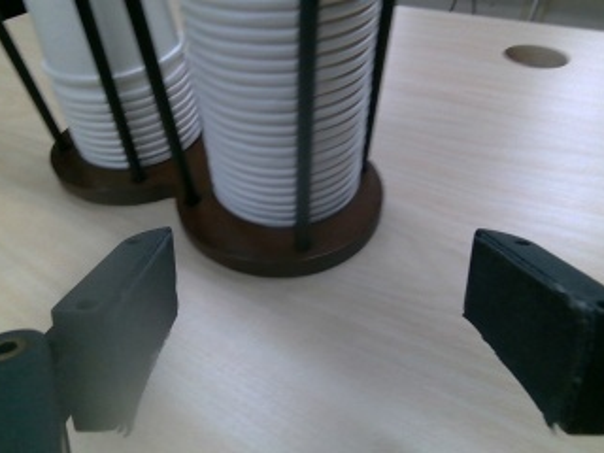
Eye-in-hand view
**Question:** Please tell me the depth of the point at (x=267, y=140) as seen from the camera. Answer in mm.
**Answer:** 158 mm

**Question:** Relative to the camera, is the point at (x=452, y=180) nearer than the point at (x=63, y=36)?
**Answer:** nope

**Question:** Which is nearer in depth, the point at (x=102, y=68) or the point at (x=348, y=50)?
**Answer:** the point at (x=348, y=50)

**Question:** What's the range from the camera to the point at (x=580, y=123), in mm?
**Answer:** 273 mm

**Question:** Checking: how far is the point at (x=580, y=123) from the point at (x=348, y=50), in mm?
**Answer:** 207 mm

